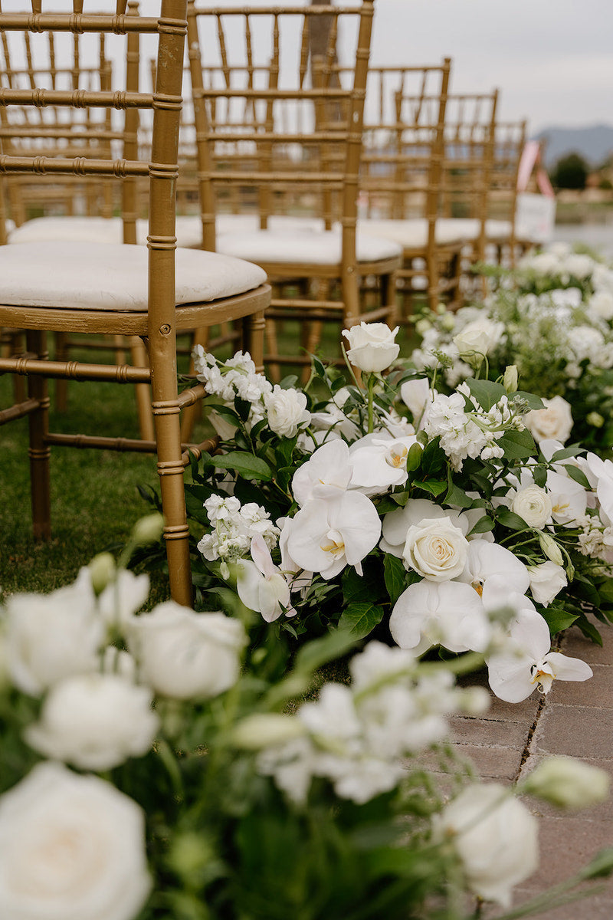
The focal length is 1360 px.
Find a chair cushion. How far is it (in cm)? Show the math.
Position in the image: (303, 245)
Opposite edges: (217, 244), (401, 249)
Apparent size = sqrt((401 - 217)^2 + (249 - 244)^2) = 184 px
Real size: about 37.7 cm
Distance = focal length * real size / apparent size = 1360 * 37.7 / 184 = 278.7 cm
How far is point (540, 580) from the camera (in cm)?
183.2
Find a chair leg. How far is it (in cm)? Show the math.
Position in the image: (40, 445)
Opposite edges: (36, 331), (41, 539)
Apparent size = sqrt((41 - 36)^2 + (539 - 331)^2) = 208 px
Real size: about 35.8 cm
Distance = focal length * real size / apparent size = 1360 * 35.8 / 208 = 234.1 cm
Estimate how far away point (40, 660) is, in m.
1.20
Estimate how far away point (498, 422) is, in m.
1.86
